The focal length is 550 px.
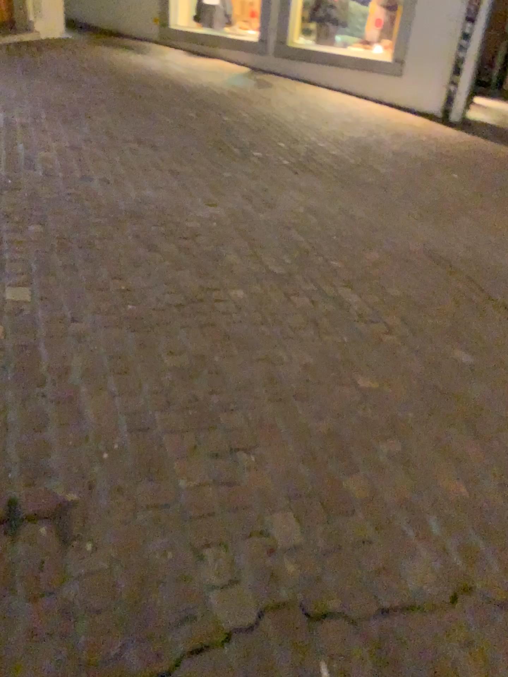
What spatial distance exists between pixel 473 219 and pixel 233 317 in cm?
296

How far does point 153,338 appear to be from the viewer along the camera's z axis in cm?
219

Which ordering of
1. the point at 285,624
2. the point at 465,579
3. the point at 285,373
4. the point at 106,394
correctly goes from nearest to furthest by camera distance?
the point at 285,624 → the point at 465,579 → the point at 106,394 → the point at 285,373

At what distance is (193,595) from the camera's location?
4.38 feet

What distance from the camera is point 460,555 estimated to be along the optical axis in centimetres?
162

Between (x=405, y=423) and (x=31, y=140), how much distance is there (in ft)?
10.8

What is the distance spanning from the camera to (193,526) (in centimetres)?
150

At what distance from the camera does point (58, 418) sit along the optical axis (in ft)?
5.68

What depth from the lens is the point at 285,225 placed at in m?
3.56

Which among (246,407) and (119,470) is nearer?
(119,470)

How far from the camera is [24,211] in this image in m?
2.93

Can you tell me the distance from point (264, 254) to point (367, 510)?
1.75 m

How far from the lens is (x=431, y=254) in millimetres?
3684

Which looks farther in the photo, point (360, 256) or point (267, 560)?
point (360, 256)

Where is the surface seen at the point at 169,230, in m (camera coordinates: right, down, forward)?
(-0.47, -0.57, 3.11)

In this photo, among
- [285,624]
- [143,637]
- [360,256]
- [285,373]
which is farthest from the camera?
[360,256]

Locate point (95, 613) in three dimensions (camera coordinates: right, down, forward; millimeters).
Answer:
(-355, 636, 1250)

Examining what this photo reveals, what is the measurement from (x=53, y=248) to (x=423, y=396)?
5.97 ft

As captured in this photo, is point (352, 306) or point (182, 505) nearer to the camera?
point (182, 505)

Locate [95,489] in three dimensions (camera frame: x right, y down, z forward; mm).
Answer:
(-436, 438, 1536)

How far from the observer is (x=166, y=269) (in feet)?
8.87

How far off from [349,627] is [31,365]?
1.29 m

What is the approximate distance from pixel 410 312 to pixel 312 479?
1.40 meters
